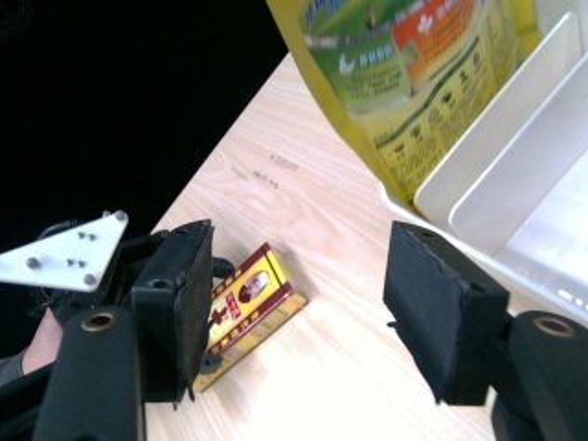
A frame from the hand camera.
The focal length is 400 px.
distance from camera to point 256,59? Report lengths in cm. 108.1
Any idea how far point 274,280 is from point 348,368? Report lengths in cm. 8.3
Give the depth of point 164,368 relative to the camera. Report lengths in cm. 7.3
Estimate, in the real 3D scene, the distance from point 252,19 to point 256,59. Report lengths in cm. 10.0
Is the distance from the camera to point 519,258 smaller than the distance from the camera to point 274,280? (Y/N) Y
